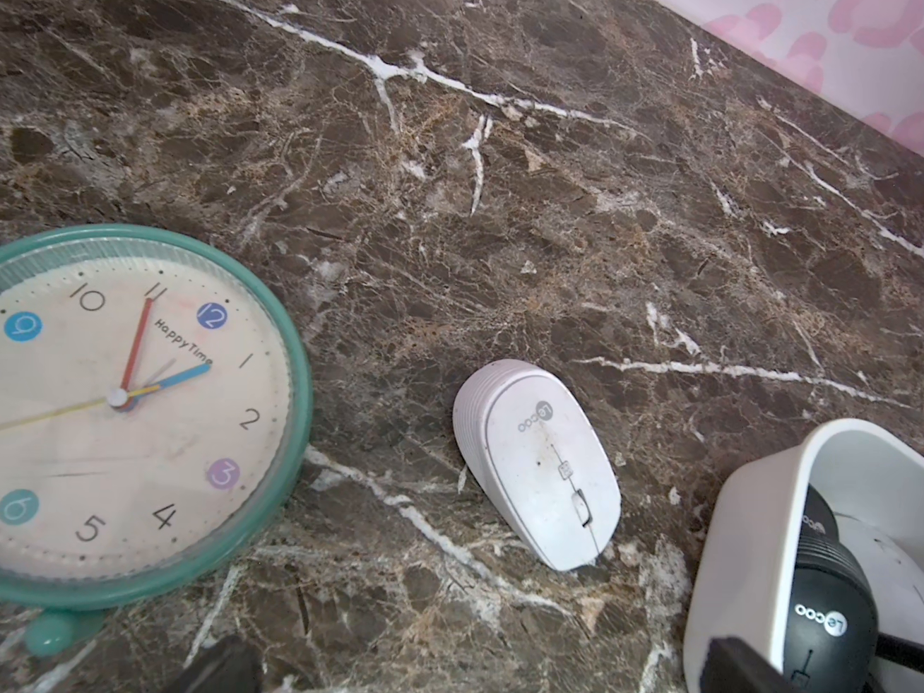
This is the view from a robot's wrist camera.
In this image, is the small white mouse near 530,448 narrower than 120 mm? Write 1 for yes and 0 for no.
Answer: 1
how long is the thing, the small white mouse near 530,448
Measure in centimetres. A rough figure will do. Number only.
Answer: 10
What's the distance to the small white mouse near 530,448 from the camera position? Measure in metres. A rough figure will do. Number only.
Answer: 0.21
